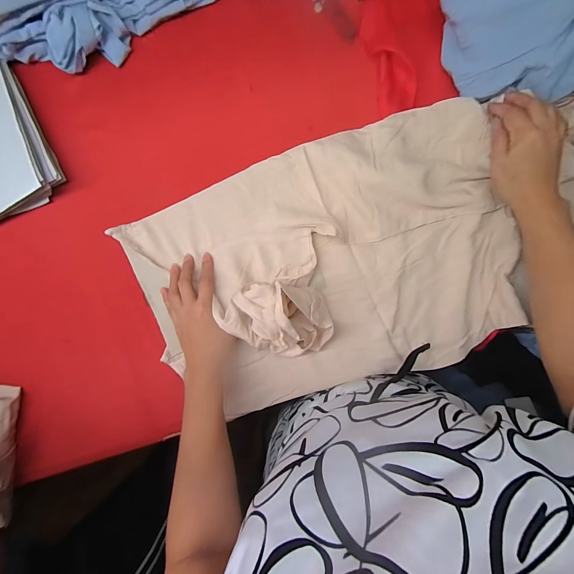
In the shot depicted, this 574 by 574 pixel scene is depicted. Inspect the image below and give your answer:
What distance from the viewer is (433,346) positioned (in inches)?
16.44

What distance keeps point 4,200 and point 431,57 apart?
2.410ft

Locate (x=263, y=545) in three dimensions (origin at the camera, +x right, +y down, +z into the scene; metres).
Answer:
(-0.017, 0.185, 0.205)

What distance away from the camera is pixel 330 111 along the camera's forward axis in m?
0.408

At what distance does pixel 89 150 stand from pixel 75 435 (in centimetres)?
43.9

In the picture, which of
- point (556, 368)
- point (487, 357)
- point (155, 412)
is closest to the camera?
point (556, 368)

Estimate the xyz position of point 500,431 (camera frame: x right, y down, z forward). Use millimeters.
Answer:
(153, 104, 206)

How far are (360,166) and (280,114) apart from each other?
0.466 feet

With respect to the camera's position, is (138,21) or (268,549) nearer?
(268,549)

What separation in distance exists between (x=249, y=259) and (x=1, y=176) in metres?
0.506

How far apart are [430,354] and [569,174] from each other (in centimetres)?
29.6

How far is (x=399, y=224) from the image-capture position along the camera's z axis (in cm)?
40.4

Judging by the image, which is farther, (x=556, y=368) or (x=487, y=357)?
(x=487, y=357)

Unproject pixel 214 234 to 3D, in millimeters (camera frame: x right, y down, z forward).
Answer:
(-106, -77, 420)

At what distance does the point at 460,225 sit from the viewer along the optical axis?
395 mm

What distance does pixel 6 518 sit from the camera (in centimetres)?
44.4

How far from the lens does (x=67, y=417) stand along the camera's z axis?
44.6cm

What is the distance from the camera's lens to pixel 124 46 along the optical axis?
0.404 meters

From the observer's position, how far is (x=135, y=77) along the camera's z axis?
420 millimetres

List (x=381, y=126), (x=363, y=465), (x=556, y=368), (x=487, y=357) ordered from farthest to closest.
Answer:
(x=487, y=357), (x=381, y=126), (x=556, y=368), (x=363, y=465)

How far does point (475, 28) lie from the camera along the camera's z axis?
350 mm

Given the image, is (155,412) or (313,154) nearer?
(313,154)

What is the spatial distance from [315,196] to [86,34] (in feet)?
1.210
